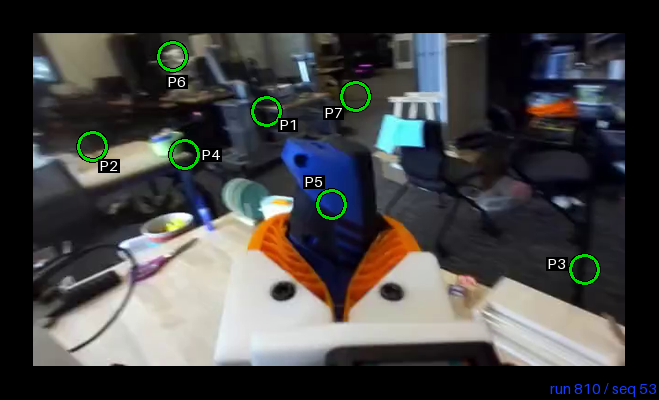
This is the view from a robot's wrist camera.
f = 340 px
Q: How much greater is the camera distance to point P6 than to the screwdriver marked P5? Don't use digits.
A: four hundred eleven centimetres
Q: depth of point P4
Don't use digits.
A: two hundred seven centimetres
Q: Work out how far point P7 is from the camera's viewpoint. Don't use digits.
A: five hundred sixty-nine centimetres
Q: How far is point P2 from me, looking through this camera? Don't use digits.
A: four hundred one centimetres
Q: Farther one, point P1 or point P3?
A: point P1
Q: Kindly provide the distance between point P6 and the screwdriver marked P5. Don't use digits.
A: four hundred ninety-two centimetres
